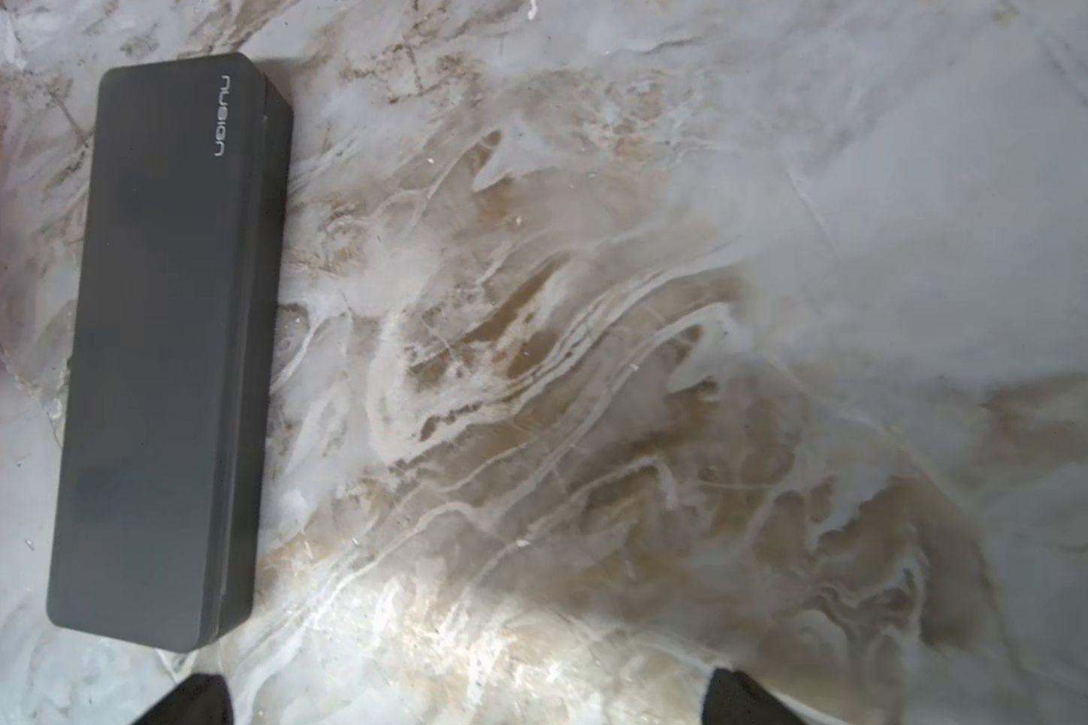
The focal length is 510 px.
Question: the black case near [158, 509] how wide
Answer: 74 millimeters

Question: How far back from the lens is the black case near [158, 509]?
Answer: 178 millimeters

